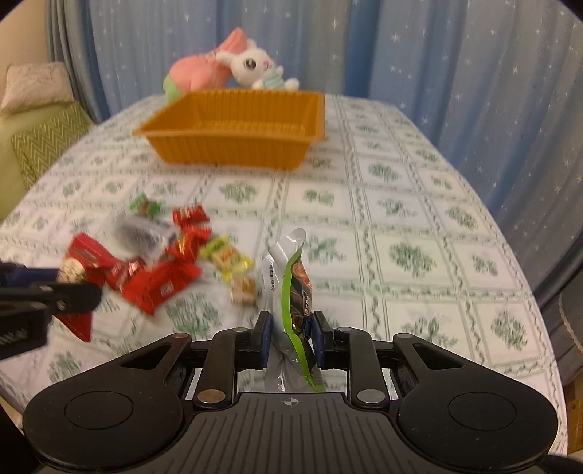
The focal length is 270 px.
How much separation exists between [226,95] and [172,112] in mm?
110

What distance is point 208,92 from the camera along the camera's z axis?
446 millimetres

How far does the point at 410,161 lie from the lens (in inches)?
16.49

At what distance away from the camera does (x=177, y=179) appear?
1.151 feet

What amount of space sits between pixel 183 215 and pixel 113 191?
0.532ft

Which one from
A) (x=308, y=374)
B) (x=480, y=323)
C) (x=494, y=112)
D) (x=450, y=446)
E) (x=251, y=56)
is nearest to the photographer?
(x=450, y=446)

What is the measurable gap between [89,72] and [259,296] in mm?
1533

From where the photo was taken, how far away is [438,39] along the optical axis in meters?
0.540

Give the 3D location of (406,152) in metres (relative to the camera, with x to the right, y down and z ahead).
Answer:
(0.209, -0.181, 0.441)

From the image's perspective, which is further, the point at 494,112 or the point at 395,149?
the point at 494,112

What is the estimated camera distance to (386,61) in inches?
25.35

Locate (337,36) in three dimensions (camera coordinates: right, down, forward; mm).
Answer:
(129, -595, 570)

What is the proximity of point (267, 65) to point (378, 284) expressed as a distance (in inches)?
21.58

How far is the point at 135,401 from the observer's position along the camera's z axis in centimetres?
4.9

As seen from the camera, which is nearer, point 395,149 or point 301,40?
point 395,149

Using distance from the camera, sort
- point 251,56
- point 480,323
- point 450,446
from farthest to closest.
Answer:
point 251,56, point 480,323, point 450,446

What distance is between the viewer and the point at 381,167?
0.396 m

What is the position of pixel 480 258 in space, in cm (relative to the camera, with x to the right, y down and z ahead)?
(22.7, 0.7, 27.1)

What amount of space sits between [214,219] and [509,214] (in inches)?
44.98

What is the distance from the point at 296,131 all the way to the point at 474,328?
420mm

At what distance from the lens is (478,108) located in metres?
0.617

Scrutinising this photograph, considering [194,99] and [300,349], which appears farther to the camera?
[194,99]

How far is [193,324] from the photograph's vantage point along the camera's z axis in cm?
20.7
